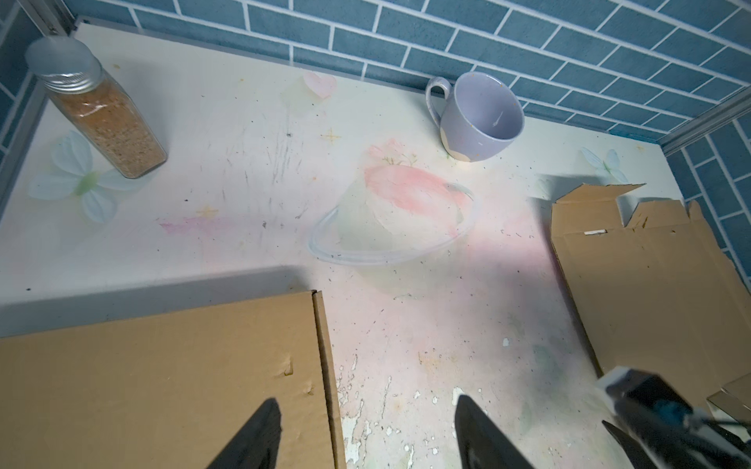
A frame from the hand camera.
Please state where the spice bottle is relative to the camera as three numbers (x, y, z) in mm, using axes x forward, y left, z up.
[225, 236, 129]
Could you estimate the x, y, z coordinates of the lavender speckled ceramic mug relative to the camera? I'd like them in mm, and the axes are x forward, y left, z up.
[371, -164, 152]
